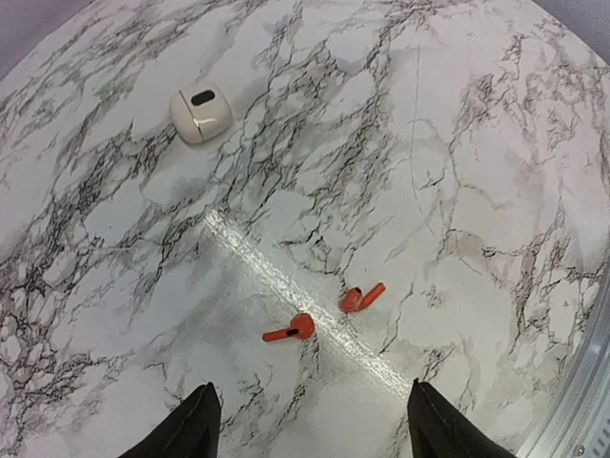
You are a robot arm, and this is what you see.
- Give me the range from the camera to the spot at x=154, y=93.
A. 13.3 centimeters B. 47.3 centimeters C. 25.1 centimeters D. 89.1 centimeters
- C.
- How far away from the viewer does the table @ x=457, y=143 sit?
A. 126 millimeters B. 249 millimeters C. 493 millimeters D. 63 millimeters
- B.
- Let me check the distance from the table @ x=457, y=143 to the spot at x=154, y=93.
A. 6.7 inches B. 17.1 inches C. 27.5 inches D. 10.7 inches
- D.
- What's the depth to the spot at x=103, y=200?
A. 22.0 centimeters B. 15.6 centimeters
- A.
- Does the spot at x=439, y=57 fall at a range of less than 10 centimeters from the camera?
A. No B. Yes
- A.
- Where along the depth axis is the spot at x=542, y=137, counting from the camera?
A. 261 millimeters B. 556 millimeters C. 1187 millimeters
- A.
